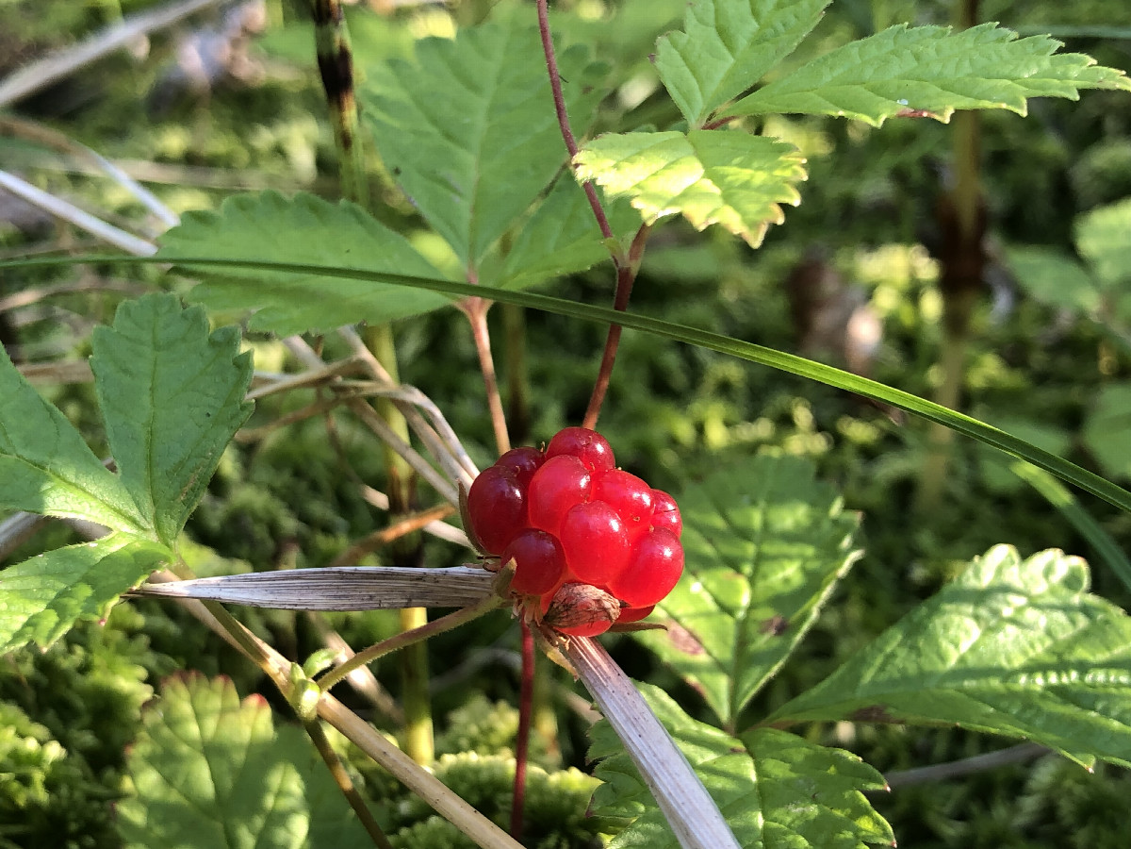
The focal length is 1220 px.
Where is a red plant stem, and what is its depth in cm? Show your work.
Pixel: (521, 735)
Opposite edges: (515, 839), (528, 626)
Size in the image = sqrt((528 - 515)^2 + (839 - 626)^2) = 213 px
Physical size: about 1.5 cm
Depth = focal length * physical size / size in the image = 1220 * 1.5 / 213 = 8.6 cm
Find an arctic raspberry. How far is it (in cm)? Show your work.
Pixel: (578, 532)
Opposite edges: (487, 469), (662, 598)
Size in the image = sqrt((662 - 487)^2 + (598 - 469)^2) = 217 px
Physical size: about 1.2 cm
Depth = focal length * physical size / size in the image = 1220 * 1.2 / 217 = 6.7 cm
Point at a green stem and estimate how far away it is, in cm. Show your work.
Pixel: (408, 639)
Opposite edges: (318, 681), (499, 598)
Size in the image = sqrt((499 - 318)^2 + (681 - 598)^2) = 199 px
Physical size: about 1.2 cm
Depth = focal length * physical size / size in the image = 1220 * 1.2 / 199 = 7.4 cm
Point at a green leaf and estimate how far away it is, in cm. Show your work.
Pixel: (302, 245)
Opposite edges: (162, 239), (449, 300)
Size in the image = sqrt((449 - 162)^2 + (300 - 239)^2) = 293 px
Physical size: about 2.2 cm
Depth = focal length * physical size / size in the image = 1220 * 2.2 / 293 = 9.2 cm
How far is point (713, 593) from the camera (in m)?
0.097
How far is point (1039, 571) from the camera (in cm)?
9.1
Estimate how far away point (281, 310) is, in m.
0.088
